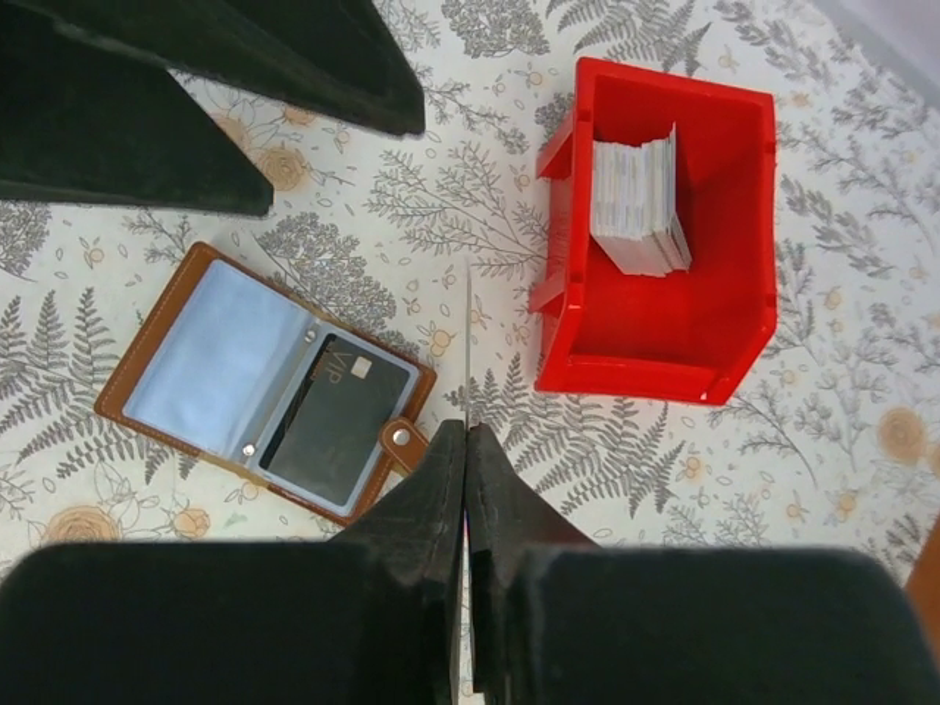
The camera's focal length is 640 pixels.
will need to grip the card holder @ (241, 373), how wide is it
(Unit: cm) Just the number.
10.2
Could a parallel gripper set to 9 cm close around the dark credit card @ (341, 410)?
yes
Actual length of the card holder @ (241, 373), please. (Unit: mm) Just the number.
158
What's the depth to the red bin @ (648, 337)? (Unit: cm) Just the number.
41.4
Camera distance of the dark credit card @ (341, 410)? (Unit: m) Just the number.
0.362
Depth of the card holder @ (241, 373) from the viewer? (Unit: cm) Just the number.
34.8
